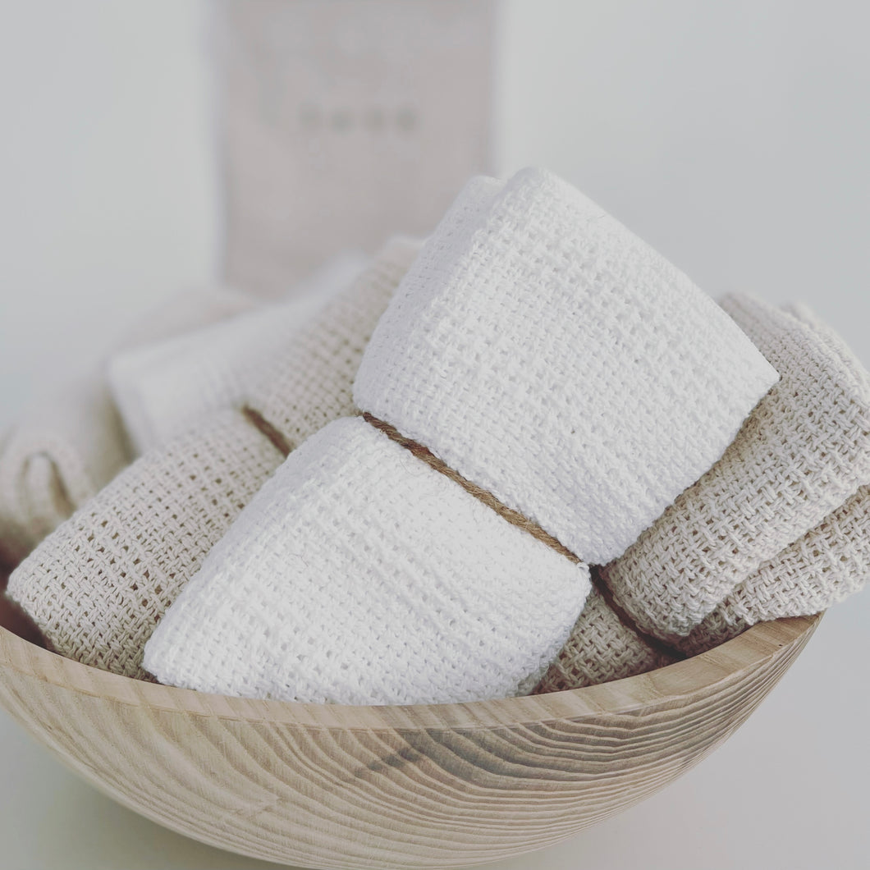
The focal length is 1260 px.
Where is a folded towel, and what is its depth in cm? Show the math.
Position in the image: (489, 423)
Edges: (245, 693), (671, 266)
Span in the image = sqrt((671 - 245)^2 + (693 - 266)^2) = 603 px
Real span ≈ 14.9 cm
Distance = focal length * real span / span in the image = 1260 * 14.9 / 603 = 31.1 cm
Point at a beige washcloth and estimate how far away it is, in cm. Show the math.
Position in the image: (192, 490)
Edges: (46, 639), (415, 243)
Span in the image = sqrt((415 - 46)^2 + (639 - 243)^2) = 541 px
Real span ≈ 14.6 cm
Distance = focal length * real span / span in the image = 1260 * 14.6 / 541 = 34.0 cm
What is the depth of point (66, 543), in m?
0.329
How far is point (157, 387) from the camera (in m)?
0.437
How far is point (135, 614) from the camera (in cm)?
32.2
